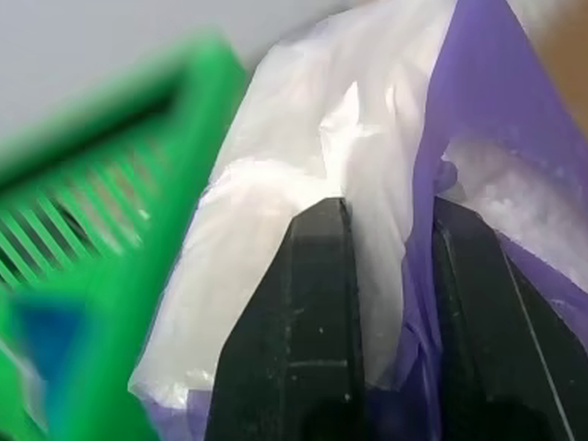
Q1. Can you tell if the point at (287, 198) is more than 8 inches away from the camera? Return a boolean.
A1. False

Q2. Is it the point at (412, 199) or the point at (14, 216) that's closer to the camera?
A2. point at (412, 199)

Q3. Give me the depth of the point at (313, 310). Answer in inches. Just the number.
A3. 2.6

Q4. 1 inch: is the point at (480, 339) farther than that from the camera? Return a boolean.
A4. True

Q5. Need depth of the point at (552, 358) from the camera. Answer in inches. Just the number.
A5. 2.4

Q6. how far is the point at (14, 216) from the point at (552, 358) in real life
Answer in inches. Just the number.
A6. 10.4

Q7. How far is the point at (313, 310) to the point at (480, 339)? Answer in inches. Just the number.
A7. 0.7

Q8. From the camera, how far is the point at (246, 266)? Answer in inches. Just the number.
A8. 4.0

